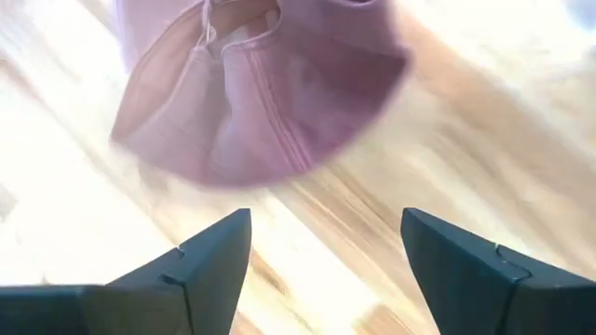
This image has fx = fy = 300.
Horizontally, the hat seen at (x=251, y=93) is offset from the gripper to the left.
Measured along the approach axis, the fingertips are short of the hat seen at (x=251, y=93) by 131 millimeters.
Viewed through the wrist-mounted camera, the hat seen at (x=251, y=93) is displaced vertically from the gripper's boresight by 29 millimeters up.
